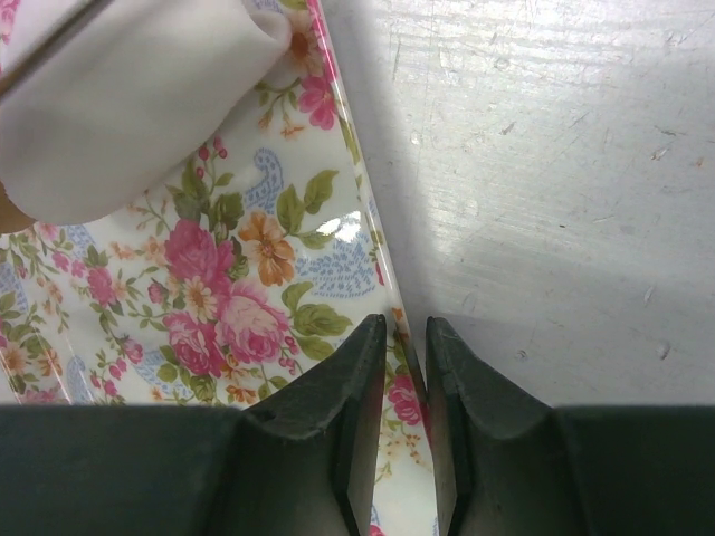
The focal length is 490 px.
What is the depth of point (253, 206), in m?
0.16
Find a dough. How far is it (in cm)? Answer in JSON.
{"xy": [134, 94], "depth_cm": 12.6}
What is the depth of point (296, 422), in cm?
7.0
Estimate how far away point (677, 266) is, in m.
0.12
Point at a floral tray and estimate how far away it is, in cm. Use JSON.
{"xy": [180, 302], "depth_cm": 18.7}
